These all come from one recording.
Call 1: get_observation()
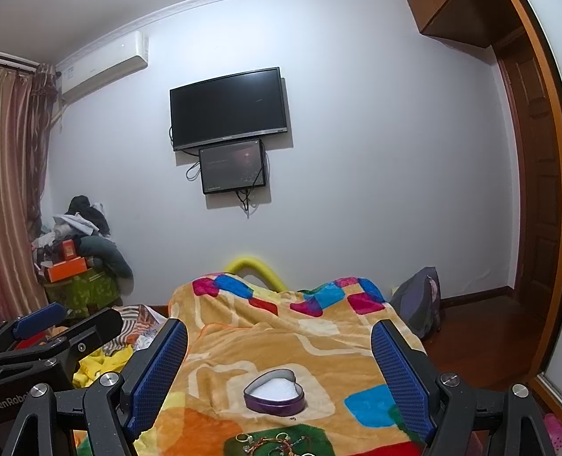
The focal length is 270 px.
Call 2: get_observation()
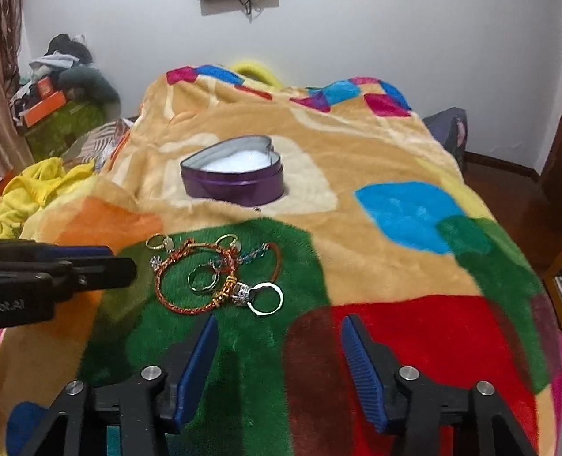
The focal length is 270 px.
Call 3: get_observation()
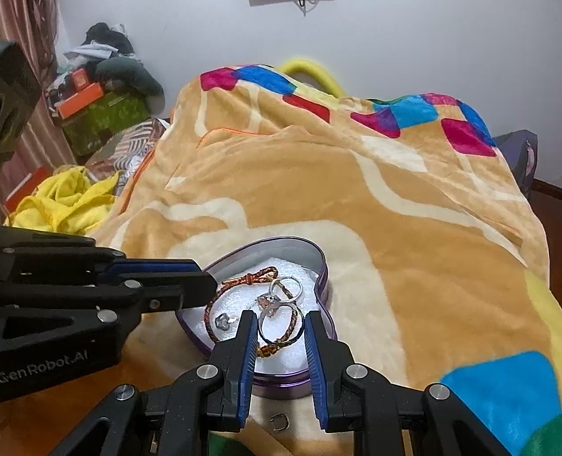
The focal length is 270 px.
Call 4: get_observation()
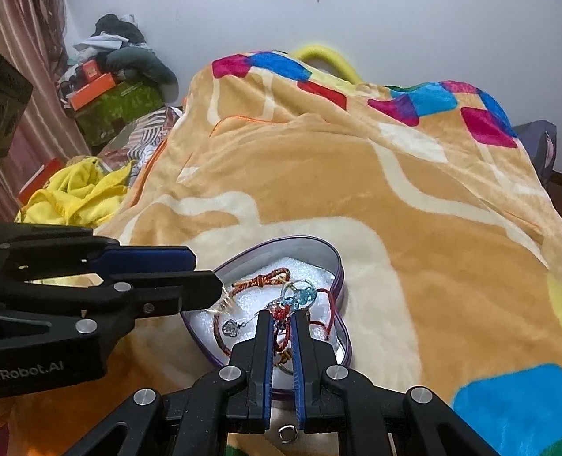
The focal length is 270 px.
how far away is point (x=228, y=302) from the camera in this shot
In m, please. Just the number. 0.16
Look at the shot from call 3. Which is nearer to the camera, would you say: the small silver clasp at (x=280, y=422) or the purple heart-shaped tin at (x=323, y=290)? small silver clasp
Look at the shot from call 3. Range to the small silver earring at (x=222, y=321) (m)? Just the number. 0.15
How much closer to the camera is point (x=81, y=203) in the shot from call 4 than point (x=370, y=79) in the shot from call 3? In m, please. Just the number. 0.70
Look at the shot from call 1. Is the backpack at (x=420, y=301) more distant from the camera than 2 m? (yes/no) no
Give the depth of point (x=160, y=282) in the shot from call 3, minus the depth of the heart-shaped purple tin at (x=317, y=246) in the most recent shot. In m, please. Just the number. -0.06
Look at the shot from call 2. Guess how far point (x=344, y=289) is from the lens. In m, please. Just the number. 0.15
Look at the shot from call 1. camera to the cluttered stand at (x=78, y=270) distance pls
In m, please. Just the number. 1.38
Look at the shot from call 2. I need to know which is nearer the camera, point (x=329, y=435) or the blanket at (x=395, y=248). point (x=329, y=435)
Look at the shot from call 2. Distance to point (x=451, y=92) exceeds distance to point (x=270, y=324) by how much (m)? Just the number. 1.07
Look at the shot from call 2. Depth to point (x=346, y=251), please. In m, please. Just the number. 0.17
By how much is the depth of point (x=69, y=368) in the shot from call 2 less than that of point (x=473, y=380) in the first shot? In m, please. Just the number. 0.84
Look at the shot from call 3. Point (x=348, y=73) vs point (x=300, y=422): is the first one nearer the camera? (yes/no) no
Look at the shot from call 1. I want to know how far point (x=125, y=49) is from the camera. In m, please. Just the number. 1.45
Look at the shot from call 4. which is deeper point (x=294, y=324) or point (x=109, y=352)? point (x=294, y=324)
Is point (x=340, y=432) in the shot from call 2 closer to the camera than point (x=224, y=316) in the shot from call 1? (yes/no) yes
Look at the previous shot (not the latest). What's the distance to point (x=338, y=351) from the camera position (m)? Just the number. 0.09
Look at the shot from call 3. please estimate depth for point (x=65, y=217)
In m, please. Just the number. 0.42
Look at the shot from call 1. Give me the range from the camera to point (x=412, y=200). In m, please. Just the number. 1.62
